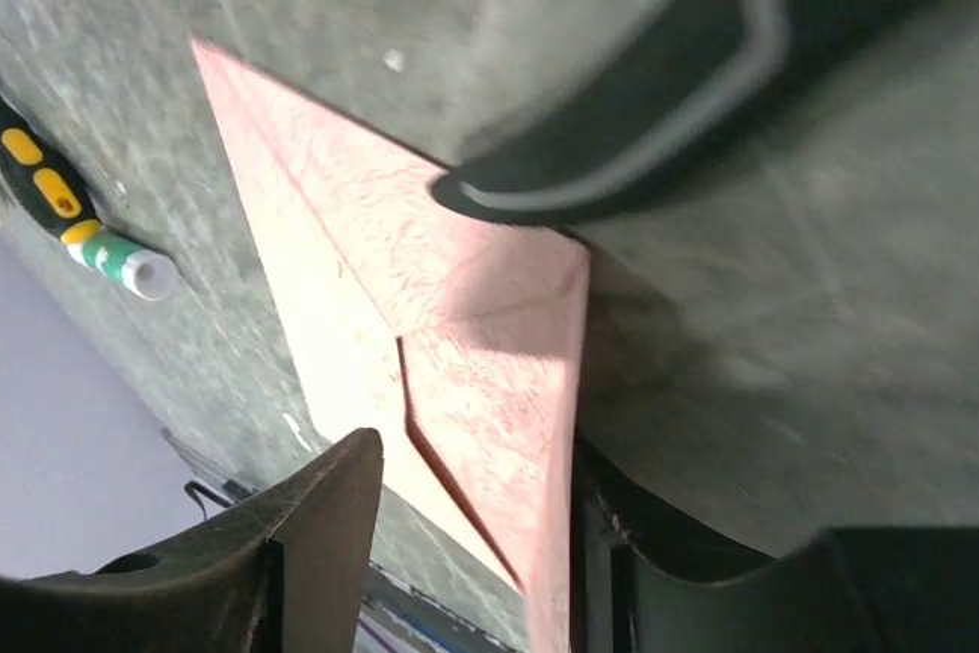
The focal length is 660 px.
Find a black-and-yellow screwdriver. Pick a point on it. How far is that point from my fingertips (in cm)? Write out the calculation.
Where the fingertips would meet: pixel (468, 442), depth ≈ 14.9 cm
Black-and-yellow screwdriver: pixel (47, 188), depth ≈ 28.0 cm
Forward = object depth - fingertip depth = 28.0 - 14.9 = 13.1 cm
Right of the fingertips ≈ -18.7 cm
Down from the fingertips ≈ -9.3 cm
Straight-line distance = √(forward² + right² + down²) = √(13.1² + (-18.7)² + (-9.3)²) = 24.7 cm
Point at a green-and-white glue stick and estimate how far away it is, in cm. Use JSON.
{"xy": [132, 265], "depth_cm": 27.1}
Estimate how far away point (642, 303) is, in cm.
10.7
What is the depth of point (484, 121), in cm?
10.5
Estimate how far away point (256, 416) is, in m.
0.37
